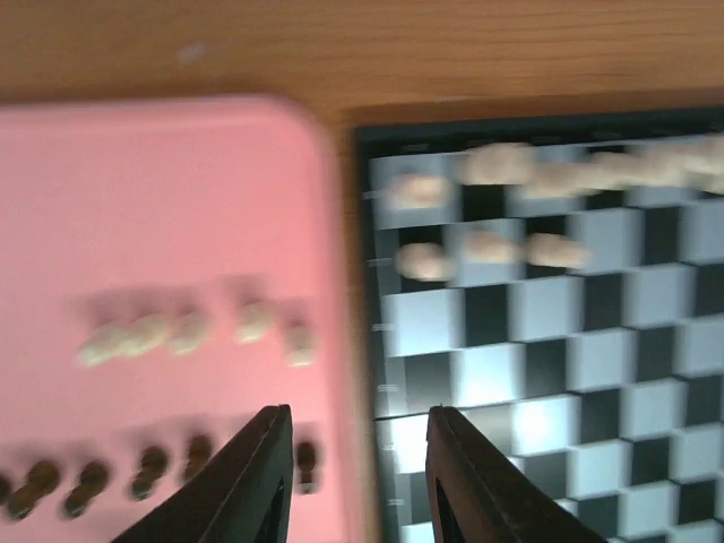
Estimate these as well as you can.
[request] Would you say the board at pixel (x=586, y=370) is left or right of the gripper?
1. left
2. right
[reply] 2
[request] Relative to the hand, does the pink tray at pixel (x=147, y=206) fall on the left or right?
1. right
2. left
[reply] 2
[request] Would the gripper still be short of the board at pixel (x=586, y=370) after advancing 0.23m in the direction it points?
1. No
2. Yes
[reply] 1
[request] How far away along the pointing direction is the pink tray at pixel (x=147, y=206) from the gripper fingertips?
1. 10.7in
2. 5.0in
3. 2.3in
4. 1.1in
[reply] 2
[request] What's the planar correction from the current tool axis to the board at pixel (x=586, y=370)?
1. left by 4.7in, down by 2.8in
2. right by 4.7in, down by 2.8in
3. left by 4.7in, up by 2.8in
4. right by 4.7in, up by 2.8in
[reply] 2
